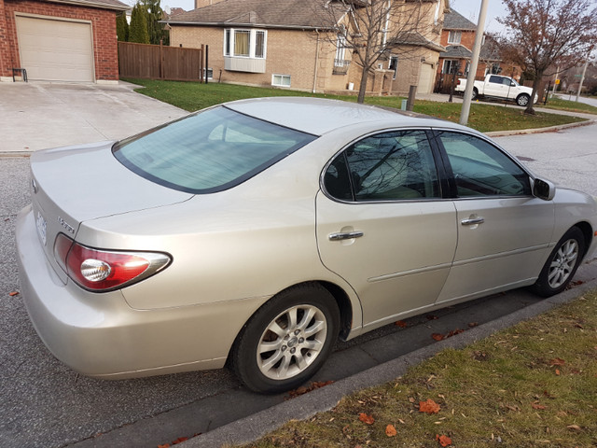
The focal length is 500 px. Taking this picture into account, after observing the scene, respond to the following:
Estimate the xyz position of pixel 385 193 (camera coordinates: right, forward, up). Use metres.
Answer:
(0.55, 3.17, 0.19)

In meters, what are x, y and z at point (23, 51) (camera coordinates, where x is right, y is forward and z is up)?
(-10.58, 19.38, 6.63)

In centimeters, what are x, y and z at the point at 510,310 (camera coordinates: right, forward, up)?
(189, 447, -77)

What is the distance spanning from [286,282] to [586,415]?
71.4 inches

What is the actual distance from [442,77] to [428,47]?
19.5 ft

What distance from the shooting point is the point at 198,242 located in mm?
2391

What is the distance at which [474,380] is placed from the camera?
120 inches

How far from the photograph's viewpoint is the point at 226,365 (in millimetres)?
2904

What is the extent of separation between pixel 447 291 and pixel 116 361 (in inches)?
91.5

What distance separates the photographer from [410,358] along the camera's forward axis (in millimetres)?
3244

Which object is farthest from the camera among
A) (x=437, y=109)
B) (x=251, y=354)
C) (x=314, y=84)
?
(x=314, y=84)

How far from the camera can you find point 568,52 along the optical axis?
23.5m

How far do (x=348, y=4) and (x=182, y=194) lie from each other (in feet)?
47.9

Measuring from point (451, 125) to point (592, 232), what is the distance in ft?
6.82

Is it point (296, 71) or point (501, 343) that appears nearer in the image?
point (501, 343)

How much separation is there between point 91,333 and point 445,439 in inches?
70.4

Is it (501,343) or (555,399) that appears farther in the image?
(501,343)

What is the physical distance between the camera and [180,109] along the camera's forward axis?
1534 centimetres

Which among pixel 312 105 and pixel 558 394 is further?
pixel 312 105

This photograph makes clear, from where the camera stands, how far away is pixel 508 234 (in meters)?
3.83

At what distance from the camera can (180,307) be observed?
239cm

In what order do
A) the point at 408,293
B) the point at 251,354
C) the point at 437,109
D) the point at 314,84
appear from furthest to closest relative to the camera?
the point at 314,84
the point at 437,109
the point at 408,293
the point at 251,354

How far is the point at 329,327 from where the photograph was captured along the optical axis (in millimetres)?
3020
